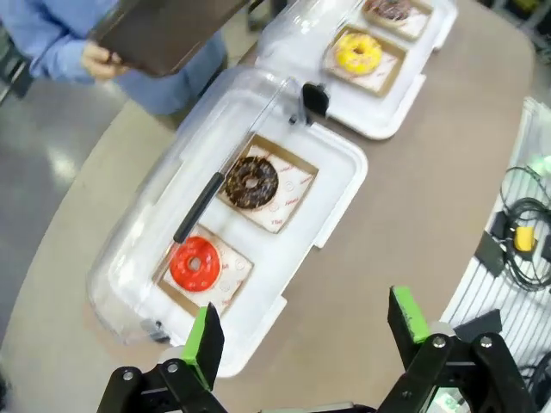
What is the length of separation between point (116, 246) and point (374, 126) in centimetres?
52.4

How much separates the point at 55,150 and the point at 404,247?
191.9cm

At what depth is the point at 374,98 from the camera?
0.577m

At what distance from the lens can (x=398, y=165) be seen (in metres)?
0.563

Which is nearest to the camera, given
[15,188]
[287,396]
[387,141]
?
[287,396]

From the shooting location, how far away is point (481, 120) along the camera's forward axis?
0.592m

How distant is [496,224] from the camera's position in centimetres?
54.3

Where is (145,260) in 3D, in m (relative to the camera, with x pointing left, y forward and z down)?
(0.214, 0.511, 0.082)

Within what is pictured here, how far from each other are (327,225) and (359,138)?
18.6 cm

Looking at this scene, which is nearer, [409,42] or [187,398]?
[187,398]

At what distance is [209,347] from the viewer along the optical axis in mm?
120

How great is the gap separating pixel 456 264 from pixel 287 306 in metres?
0.338

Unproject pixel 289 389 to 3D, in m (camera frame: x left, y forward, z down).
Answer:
(-0.035, 0.477, 0.302)

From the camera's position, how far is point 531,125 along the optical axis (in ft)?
1.937

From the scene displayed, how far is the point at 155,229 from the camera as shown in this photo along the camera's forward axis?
53.6 cm

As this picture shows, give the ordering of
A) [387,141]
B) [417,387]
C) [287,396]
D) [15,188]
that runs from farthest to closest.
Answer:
[15,188] > [387,141] > [287,396] > [417,387]

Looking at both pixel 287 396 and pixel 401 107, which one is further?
pixel 401 107

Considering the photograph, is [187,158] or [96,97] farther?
[96,97]

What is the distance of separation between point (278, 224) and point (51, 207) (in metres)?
1.593

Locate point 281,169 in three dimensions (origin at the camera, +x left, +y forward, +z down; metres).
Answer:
(-0.023, 0.547, -0.078)

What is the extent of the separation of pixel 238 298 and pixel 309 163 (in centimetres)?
26.0

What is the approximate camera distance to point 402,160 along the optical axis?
22.25 inches

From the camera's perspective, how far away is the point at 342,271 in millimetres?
522
